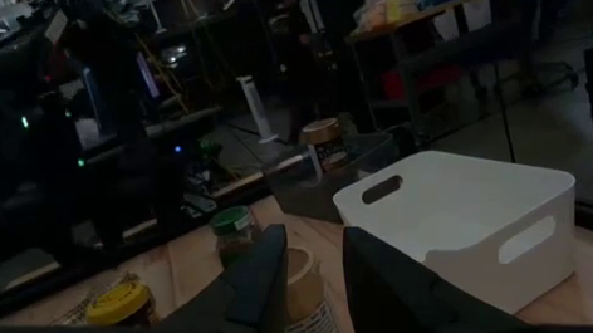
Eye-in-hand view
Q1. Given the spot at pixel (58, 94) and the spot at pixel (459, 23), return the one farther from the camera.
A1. spot at pixel (459, 23)

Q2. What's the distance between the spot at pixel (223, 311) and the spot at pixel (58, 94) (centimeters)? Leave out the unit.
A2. 48.1

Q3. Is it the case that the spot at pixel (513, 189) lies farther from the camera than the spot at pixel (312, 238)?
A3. nope

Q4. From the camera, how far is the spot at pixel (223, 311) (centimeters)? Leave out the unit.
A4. 6.1

